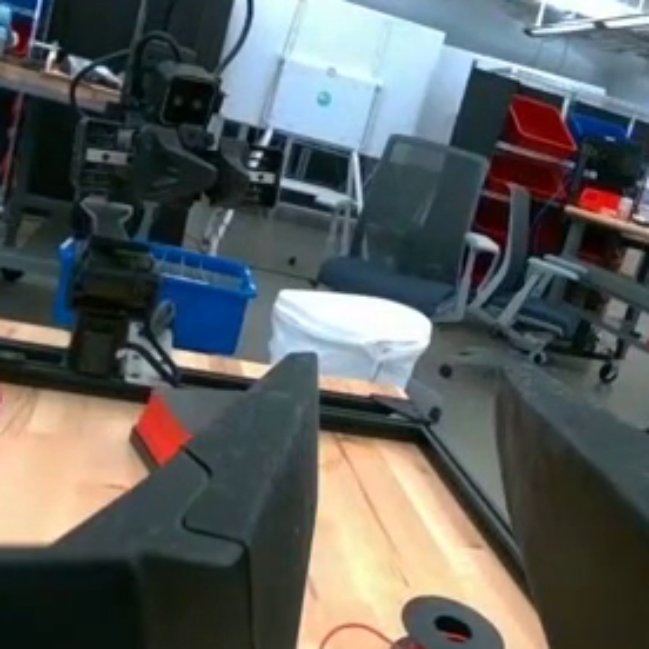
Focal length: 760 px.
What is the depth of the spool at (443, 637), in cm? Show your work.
Actual size ≈ 6.3 cm
Edges: (403, 637), (502, 637)
Apparent size = 502 − 403 = 99 px
Depth = focal length × actual size / apparent size = 760 × 6.3 / 99 = 48.4 cm
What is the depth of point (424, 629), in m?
0.473
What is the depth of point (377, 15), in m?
5.057
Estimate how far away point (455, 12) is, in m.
5.401
